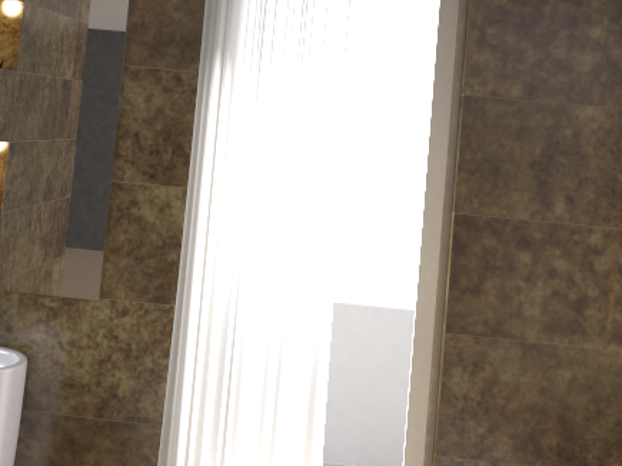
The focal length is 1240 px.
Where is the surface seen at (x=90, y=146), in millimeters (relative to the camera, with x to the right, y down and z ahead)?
(-679, -267, 3808)

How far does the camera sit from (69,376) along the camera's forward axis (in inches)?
153

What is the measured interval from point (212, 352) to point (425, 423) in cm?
69

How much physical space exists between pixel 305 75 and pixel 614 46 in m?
0.94

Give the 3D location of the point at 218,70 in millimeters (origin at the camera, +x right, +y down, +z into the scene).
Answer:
(-285, -496, 3768)

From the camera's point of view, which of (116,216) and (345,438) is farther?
(345,438)

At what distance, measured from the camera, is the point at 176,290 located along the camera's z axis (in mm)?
3842

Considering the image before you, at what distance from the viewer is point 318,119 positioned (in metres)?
3.74

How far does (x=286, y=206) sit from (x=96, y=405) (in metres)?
0.83

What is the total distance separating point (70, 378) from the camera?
3879 mm

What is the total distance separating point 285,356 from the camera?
12.6 ft

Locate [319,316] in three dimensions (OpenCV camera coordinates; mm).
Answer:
(24, 240, 3781)

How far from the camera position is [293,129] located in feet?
12.4

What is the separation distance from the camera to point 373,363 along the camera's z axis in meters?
6.44

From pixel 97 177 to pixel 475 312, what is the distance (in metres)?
1.21

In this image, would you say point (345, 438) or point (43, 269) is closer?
point (43, 269)

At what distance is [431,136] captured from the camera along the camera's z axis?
3866 mm

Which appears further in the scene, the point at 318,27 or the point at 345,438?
the point at 345,438

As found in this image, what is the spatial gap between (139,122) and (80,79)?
226 mm

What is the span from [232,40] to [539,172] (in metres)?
1.01

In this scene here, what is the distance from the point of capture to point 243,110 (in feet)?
12.3
